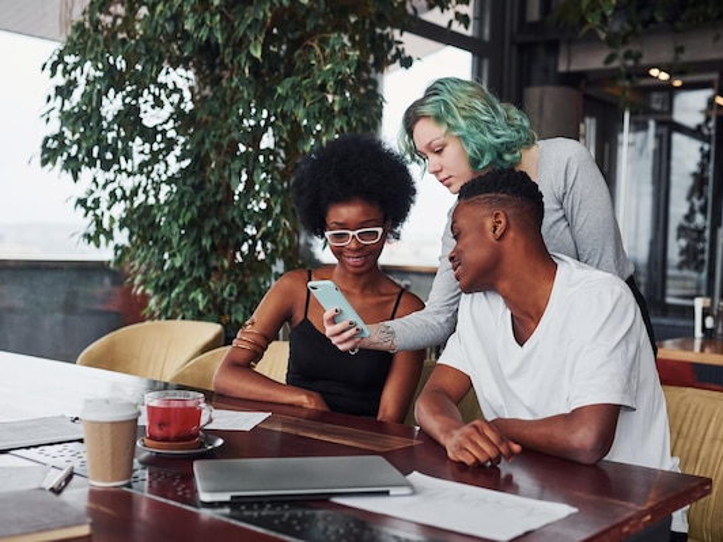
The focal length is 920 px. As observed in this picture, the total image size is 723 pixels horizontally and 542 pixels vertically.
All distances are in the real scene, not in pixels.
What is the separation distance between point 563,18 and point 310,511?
18.4 ft

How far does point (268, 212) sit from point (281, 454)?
259 centimetres

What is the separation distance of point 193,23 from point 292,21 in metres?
0.47

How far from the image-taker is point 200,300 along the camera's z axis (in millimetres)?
4136

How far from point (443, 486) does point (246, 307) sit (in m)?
2.95

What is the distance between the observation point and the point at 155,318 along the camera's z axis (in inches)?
177

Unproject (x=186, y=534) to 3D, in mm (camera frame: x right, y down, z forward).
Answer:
(-212, 321, 1122)

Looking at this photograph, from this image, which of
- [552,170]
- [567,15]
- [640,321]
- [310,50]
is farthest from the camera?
[567,15]

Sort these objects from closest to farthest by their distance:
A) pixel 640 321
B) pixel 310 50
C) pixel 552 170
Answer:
pixel 640 321
pixel 552 170
pixel 310 50

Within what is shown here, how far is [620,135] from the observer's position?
7.27m

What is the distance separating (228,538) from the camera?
3.63 ft

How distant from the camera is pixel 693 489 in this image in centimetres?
141

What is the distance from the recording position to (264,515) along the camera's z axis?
3.93ft

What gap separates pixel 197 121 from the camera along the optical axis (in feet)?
13.7

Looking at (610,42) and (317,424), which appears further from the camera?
(610,42)

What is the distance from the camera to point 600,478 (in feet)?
4.74

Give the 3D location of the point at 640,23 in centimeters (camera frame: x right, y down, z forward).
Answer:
(185, -164, 612)

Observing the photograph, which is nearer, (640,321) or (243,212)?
(640,321)

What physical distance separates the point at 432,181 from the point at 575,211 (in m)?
3.36

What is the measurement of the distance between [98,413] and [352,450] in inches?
18.7

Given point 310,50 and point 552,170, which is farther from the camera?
point 310,50

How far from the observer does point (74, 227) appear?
4424 mm

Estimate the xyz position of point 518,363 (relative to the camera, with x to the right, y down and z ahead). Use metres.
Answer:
(0.30, 0.18, 1.76)
